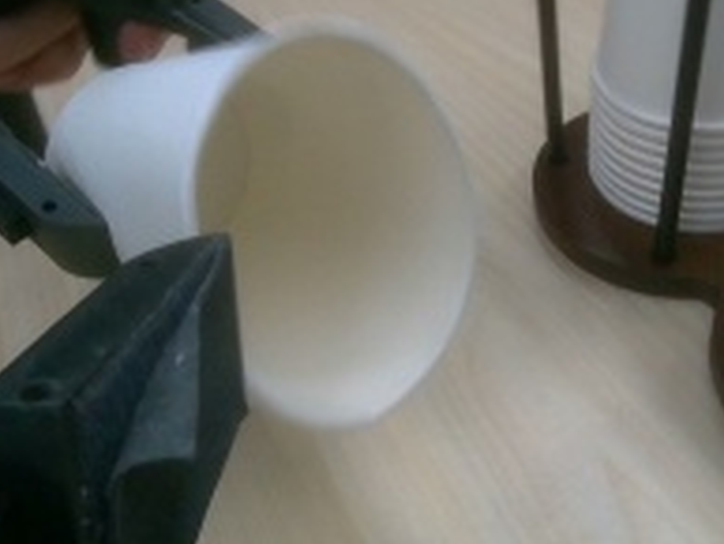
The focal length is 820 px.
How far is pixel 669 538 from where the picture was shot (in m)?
0.206

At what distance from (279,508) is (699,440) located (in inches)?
4.69

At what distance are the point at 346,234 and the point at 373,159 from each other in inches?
0.73

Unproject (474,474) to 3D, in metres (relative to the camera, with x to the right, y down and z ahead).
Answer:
(0.032, 0.057, 0.230)

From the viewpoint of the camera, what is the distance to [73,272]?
19.0 cm

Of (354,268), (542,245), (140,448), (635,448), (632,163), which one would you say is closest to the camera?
(140,448)

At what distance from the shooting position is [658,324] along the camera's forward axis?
254mm

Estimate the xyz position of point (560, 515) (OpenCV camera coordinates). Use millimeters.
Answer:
(54, 65, 216)

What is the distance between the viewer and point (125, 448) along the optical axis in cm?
7.1

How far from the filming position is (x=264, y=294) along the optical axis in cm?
19.1

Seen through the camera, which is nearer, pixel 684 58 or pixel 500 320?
pixel 684 58

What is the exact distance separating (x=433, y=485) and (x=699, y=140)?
5.12 inches

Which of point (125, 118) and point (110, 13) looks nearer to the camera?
point (125, 118)

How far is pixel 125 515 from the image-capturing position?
7.0 cm

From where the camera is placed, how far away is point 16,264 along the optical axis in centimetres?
32.6

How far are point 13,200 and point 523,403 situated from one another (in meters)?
0.146

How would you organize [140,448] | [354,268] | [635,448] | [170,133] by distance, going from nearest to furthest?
1. [140,448]
2. [170,133]
3. [354,268]
4. [635,448]

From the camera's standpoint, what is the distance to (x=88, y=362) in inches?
2.76

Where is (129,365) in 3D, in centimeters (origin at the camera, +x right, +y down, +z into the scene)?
(-1.9, 0.8, 7.3)

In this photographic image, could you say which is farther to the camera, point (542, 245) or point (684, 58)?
point (542, 245)

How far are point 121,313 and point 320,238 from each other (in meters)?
0.117

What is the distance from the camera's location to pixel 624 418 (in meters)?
0.233

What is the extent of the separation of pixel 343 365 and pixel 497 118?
0.661ft
